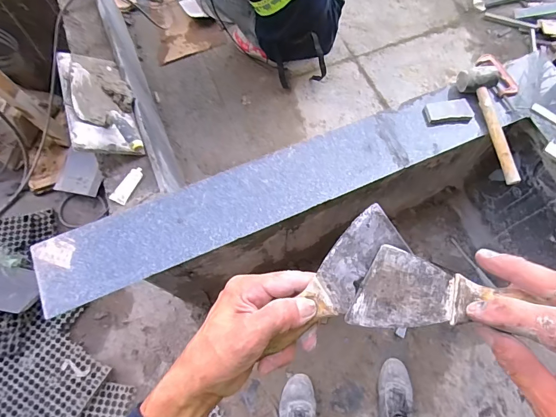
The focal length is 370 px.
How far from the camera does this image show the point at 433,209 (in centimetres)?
155.8

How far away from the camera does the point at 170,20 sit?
182.8 cm

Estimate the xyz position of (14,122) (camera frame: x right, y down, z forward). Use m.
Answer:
(-0.996, -0.327, 1.506)

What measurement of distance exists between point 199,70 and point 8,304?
3.786ft

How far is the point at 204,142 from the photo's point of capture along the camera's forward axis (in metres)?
1.553

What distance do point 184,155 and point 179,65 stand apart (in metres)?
0.499

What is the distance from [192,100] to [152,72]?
0.250m

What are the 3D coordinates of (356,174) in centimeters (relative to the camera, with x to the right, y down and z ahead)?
(20.7, -8.9, 95.6)

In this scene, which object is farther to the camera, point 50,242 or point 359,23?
point 359,23

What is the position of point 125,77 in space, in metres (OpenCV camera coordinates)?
(-0.445, -0.385, 1.138)

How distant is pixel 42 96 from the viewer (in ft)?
6.151

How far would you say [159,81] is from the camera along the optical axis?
1.703m

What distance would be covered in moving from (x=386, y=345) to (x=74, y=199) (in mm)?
1440

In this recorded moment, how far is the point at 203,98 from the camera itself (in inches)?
64.74

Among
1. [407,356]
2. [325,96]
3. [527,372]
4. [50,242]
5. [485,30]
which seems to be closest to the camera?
[527,372]

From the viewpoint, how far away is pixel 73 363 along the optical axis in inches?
54.27

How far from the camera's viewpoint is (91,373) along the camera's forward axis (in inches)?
53.96

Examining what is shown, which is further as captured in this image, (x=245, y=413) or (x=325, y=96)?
(x=325, y=96)

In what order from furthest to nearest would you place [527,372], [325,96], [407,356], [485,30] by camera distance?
[485,30] > [325,96] > [407,356] > [527,372]

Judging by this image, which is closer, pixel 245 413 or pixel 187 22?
pixel 245 413

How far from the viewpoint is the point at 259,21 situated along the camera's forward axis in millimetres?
1414

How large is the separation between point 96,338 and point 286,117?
112.9cm

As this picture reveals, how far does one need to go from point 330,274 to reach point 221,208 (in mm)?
662
